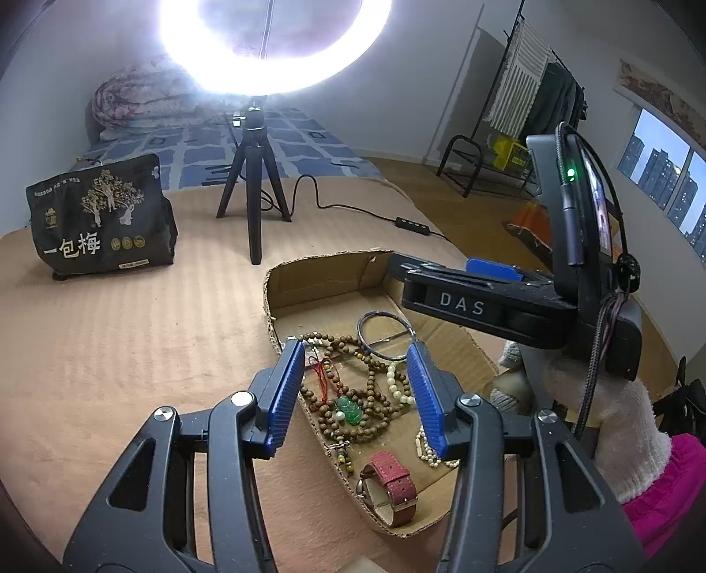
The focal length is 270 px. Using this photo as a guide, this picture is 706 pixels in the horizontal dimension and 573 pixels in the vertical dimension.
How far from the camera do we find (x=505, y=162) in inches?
69.59

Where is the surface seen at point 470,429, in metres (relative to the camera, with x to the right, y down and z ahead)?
(0.036, 0.047, 0.069)

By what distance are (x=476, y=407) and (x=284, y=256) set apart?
0.339m

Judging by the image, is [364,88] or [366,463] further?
[364,88]

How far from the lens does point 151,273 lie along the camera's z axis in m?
0.284

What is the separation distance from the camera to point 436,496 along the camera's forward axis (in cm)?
16.3

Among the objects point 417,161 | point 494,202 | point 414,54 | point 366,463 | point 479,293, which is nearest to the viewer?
point 479,293

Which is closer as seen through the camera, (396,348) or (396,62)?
(396,348)

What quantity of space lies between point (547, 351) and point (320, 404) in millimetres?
187

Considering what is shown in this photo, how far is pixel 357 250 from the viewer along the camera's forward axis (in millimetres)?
423

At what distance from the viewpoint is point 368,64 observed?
1.304m

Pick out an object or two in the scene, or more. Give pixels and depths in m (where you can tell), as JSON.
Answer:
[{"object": "red cord", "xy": [324, 379]}, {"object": "red-strapped watch", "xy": [391, 485], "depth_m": 0.140}, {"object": "small cream bead strand", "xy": [426, 450]}, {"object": "green pendant", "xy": [351, 410], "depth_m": 0.226}]

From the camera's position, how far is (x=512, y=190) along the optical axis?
2.377 metres

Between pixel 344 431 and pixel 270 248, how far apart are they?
0.269 meters

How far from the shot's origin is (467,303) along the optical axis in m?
0.109

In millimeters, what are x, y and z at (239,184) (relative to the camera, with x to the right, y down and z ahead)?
(-229, -187, 487)

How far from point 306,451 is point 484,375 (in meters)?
0.185

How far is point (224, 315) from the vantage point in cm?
27.6
